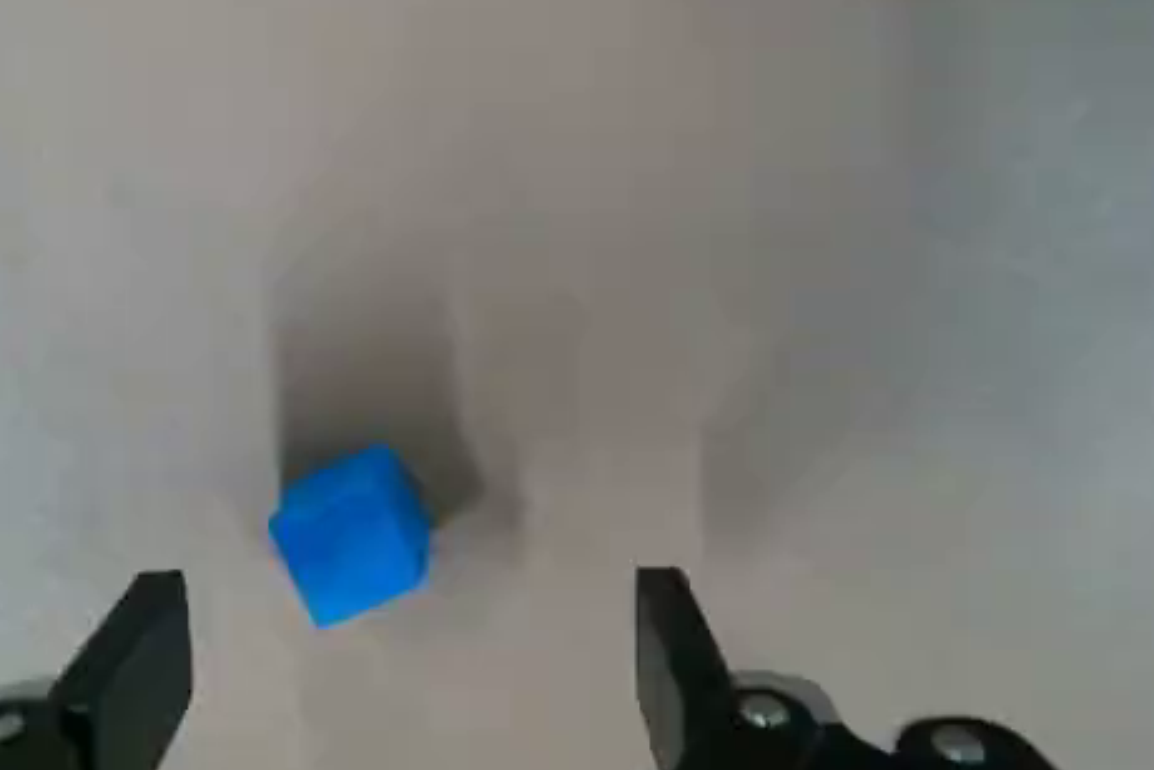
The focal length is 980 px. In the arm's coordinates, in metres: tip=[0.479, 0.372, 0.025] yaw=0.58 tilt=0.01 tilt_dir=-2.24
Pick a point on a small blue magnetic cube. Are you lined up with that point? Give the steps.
Small blue magnetic cube: pixel (349, 535)
Going straight down, the gripper lands at: (420, 586)
Error right in the picture ≈ -0.012 m
Error up in the picture ≈ 0.009 m
Picture right, in the arm's axes = (cos(yaw), sin(yaw)) = (cos(0.58), sin(0.58)) = (0.836, 0.548)
Picture up, in the arm's axes = (-sin(yaw), cos(yaw)) = (-0.548, 0.836)
Move = error right × picture right + error up × picture up = -0.012 × (0.836, 0.548) + 0.009 × (-0.548, 0.836) = (-0.015, 0.001) m
Target = tip + move = (0.479, 0.372) + (-0.015, 0.001) = (0.464, 0.373) m
Length of the move = √((-0.015)² + 0.001²) = 0.015 m
Lined up (within 0.02 m)? 0.015 < 0.02, so yes
